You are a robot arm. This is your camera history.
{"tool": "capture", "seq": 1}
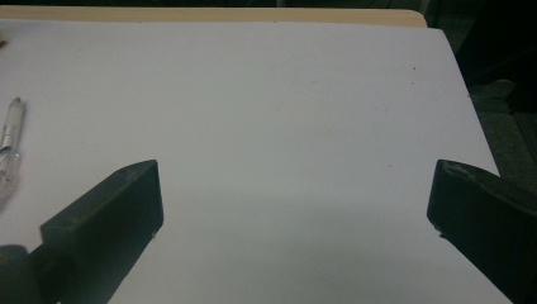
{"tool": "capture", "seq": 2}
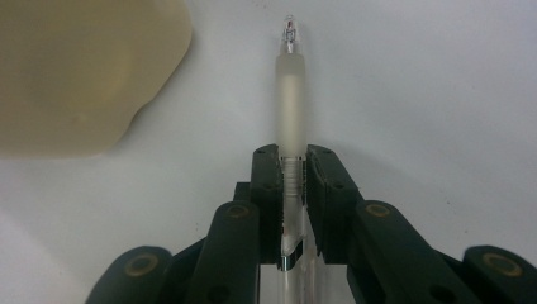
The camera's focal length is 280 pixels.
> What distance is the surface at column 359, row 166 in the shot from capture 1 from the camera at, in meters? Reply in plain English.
From where the picture was taken, the surface at column 359, row 166 in the shot from capture 1 is about 0.20m away.
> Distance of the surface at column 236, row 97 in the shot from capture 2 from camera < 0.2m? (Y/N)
Y
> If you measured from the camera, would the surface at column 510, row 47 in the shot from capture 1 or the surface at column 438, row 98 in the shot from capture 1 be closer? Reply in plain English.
Looking at the surface at column 510, row 47 in the shot from capture 1 and the surface at column 438, row 98 in the shot from capture 1, what sits nearer the lens is the surface at column 438, row 98 in the shot from capture 1.
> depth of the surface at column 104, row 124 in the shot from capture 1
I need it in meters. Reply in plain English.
The camera sees the surface at column 104, row 124 in the shot from capture 1 at a depth of 0.26m.
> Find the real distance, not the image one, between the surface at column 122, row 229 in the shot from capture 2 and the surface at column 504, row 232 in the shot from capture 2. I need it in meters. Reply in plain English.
The real-world distance between the surface at column 122, row 229 in the shot from capture 2 and the surface at column 504, row 232 in the shot from capture 2 is approximately 0.16m.
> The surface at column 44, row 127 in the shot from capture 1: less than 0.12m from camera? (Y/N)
N
